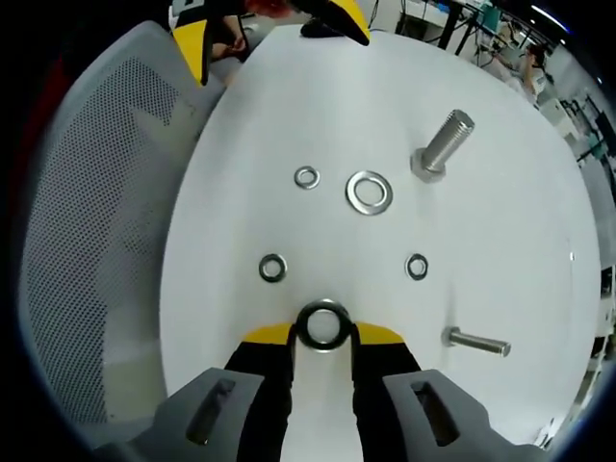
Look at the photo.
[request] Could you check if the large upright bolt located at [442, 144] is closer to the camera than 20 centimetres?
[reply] yes
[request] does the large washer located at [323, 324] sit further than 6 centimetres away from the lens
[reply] yes
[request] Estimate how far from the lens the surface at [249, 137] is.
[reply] The surface at [249, 137] sits about 16.4 centimetres away.
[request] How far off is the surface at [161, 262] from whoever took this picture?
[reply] The camera is 14.3 centimetres from the surface at [161, 262].
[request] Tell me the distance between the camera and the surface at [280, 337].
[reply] Roughly 8.9 centimetres from the viewpoint.
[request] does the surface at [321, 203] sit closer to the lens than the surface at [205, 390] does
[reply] no
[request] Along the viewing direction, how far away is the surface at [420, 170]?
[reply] I'd say 14.7 centimetres.
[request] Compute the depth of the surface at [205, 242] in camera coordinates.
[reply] Somewhere near 14.0 centimetres.
